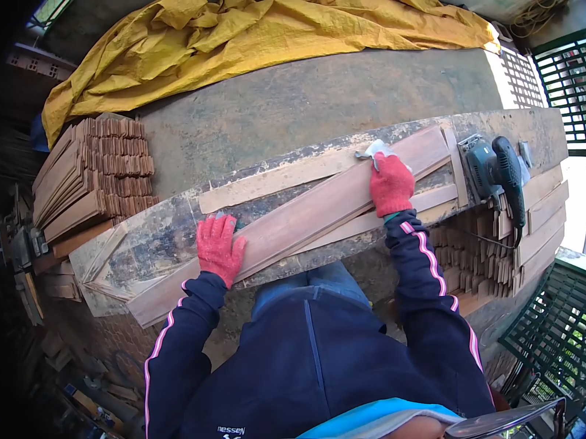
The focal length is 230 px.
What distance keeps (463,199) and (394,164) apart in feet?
0.907

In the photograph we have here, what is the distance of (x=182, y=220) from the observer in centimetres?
49.9

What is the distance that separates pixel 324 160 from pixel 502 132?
0.611m

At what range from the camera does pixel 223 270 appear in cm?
44.9

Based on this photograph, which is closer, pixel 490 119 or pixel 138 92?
pixel 490 119

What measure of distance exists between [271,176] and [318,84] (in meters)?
0.937

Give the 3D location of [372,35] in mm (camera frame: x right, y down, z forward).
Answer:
(447, -1129, 972)

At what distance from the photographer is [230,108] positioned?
1136 millimetres

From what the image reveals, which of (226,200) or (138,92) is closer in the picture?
(226,200)

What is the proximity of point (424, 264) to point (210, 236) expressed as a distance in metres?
0.424

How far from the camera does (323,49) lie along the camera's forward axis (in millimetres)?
1066

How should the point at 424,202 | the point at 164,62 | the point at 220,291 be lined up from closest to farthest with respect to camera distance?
1. the point at 220,291
2. the point at 424,202
3. the point at 164,62

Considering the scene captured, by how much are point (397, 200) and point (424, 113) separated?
113.7 centimetres

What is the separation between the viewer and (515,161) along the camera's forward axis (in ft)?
1.028

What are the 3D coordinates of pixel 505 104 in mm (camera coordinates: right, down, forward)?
(1715, -960, 1027)

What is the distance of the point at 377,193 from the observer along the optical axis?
0.412m

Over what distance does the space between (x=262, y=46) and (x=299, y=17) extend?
29.3 centimetres

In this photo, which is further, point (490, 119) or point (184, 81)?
point (184, 81)

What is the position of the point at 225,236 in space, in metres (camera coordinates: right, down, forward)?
(-0.142, 0.035, 0.460)

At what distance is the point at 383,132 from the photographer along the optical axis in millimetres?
463

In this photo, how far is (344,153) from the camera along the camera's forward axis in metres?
0.467

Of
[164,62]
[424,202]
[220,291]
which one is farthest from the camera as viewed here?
[164,62]

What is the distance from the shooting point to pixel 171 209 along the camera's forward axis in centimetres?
49.8
